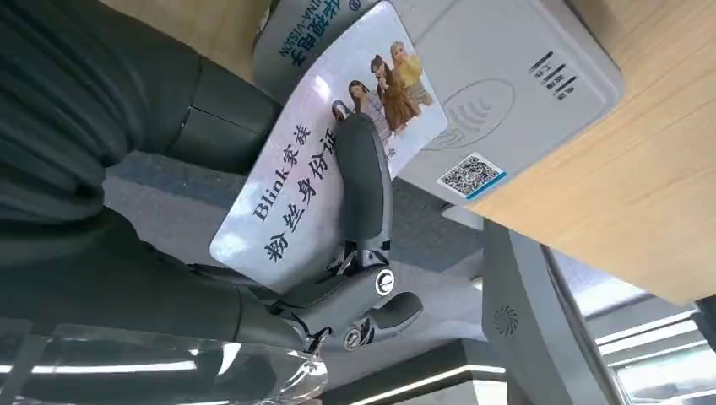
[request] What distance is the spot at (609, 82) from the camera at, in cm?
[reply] 11.8
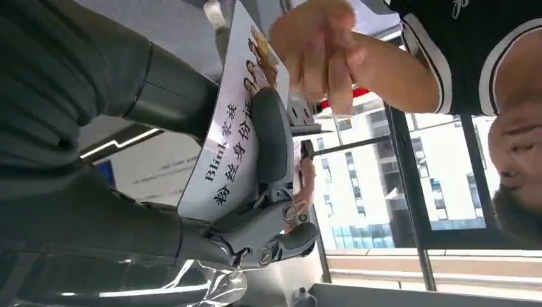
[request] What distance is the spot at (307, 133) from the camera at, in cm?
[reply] 116.5
